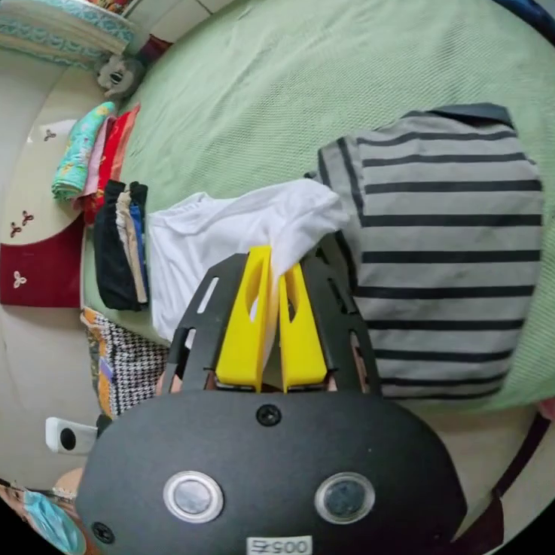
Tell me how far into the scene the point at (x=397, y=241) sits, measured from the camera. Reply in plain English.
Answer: Estimated at 17.5 centimeters.
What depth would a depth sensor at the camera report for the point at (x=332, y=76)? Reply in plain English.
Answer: I'd say 25.8 centimeters.
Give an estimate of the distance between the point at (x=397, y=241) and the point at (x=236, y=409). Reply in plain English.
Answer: It comes to 18.8 centimeters.
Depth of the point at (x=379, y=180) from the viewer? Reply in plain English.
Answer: I'd estimate 18.4 centimeters.
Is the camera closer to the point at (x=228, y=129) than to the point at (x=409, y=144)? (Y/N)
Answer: N
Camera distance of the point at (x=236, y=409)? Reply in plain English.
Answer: The depth is 4.9 centimeters.
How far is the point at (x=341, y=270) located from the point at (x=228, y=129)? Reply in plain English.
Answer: Looks like 38.8 centimeters.
